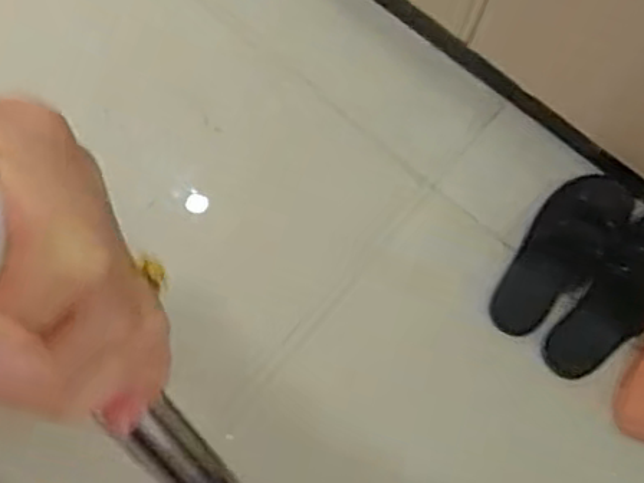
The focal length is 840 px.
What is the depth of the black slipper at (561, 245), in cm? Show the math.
Edge pixels: (609, 176), (504, 333)
True size across the line of sight ≈ 24.2 cm
Size in pixels = √((609 − 504)² + (333 − 176)²) = 189 px
Depth = focal length × true size / size in pixels = 840 × 24.2 / 189 = 107.6 cm
